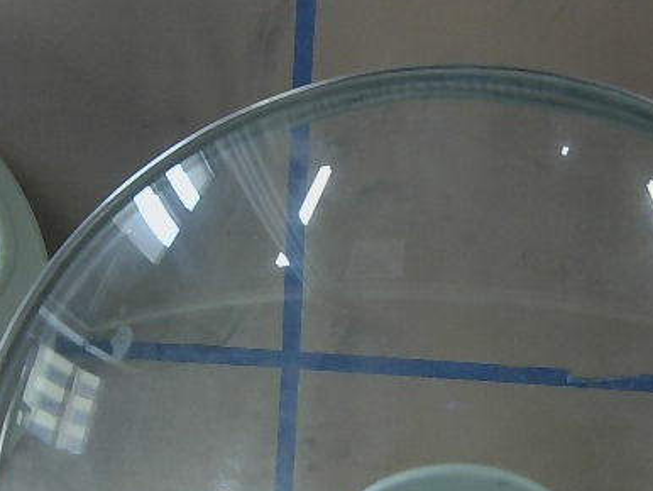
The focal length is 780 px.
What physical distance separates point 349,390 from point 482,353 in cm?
7.7

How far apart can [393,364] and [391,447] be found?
0.151 ft

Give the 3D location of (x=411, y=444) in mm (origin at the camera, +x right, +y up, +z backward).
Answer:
(47, -111, -429)

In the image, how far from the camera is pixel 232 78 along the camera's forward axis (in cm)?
42.2

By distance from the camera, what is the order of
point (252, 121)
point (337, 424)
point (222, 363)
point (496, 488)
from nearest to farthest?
point (496, 488), point (252, 121), point (222, 363), point (337, 424)

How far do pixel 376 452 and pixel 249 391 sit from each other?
84 mm

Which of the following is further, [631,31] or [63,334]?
[631,31]

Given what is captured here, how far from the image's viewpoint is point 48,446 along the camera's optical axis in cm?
22.0

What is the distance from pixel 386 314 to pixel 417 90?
246mm

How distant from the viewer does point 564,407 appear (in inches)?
16.55

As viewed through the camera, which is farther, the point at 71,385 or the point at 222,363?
the point at 222,363

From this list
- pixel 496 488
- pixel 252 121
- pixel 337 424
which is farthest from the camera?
pixel 337 424

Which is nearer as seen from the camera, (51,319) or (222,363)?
(51,319)

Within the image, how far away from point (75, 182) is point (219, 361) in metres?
0.129

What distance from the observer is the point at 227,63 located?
1.382 feet

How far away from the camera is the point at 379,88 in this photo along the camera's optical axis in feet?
0.658

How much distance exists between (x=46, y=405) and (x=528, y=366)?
0.913 ft

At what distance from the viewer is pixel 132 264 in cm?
22.4

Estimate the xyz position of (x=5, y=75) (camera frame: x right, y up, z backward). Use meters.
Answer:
(-0.168, 0.089, -0.435)

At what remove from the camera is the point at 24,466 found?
21.4cm

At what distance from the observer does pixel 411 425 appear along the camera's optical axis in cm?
43.0

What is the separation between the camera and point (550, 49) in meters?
0.403

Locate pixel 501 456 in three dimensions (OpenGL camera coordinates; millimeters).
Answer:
(97, -117, -424)
